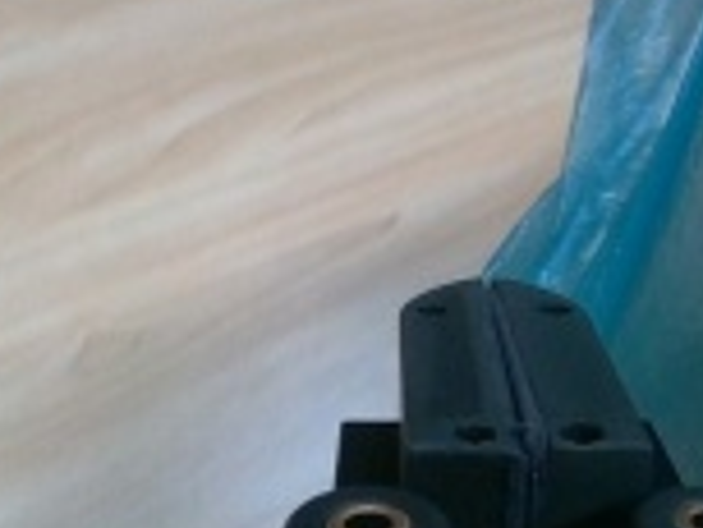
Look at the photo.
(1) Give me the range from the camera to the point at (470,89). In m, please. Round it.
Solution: 0.37
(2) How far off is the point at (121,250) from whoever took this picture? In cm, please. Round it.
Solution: 29
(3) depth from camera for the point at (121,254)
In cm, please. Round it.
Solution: 29
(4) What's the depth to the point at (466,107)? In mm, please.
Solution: 361
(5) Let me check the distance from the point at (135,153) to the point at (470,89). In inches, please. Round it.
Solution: 5
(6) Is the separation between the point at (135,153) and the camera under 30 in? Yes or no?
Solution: yes
